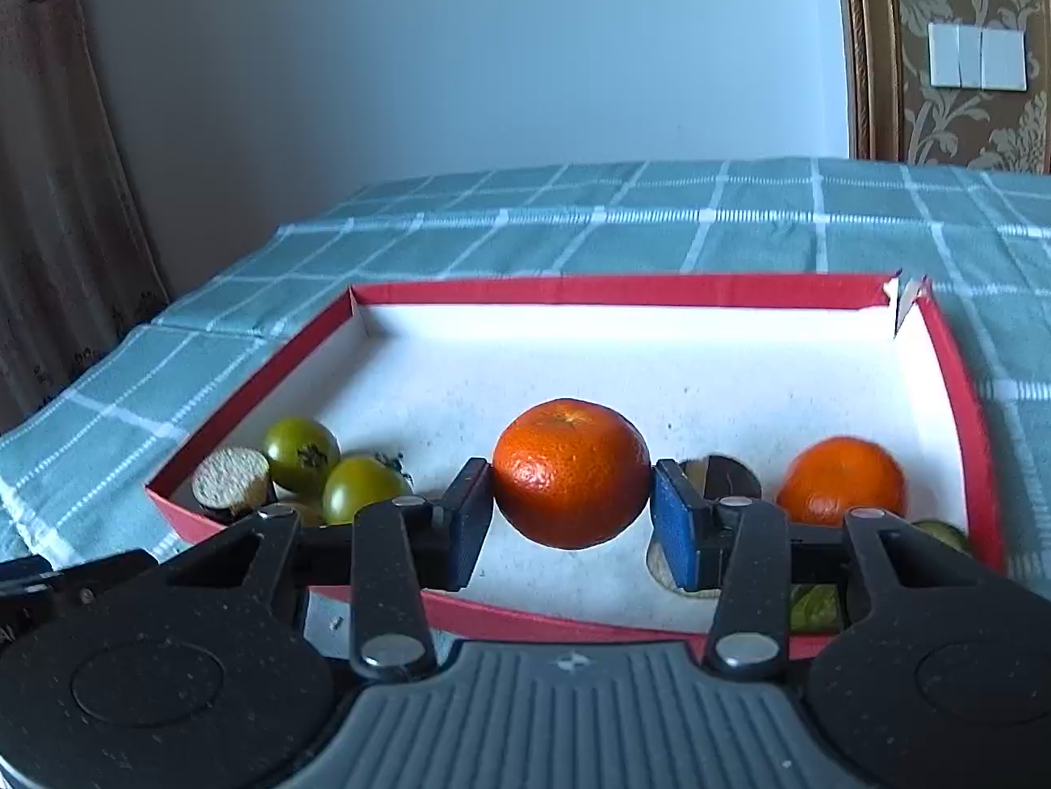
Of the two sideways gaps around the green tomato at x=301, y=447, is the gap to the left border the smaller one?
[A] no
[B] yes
[B]
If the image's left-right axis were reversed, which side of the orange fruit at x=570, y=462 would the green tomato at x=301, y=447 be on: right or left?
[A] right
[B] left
[A]
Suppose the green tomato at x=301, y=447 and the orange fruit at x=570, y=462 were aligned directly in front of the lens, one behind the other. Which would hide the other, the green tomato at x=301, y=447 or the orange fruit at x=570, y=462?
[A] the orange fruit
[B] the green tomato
[A]
